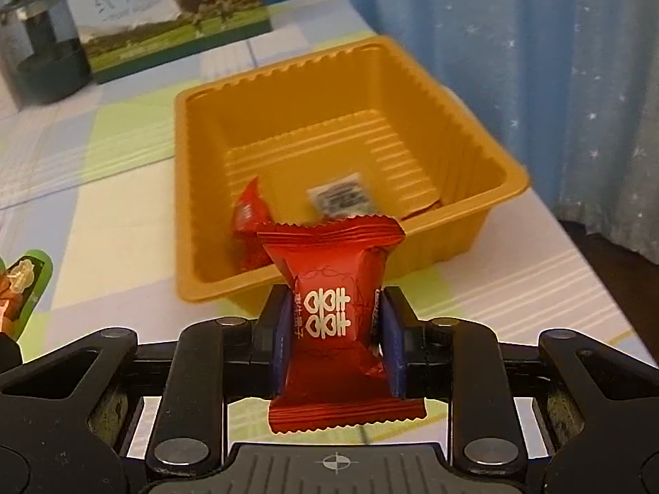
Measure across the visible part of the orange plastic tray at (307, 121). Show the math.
True size ~ 21.6 cm
Edges: (176, 211), (485, 131)
Apparent size = sqrt((485 - 176)**2 + (211 - 131)**2) = 319 px
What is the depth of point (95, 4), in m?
0.665
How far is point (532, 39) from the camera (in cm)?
96.0
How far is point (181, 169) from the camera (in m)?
0.386
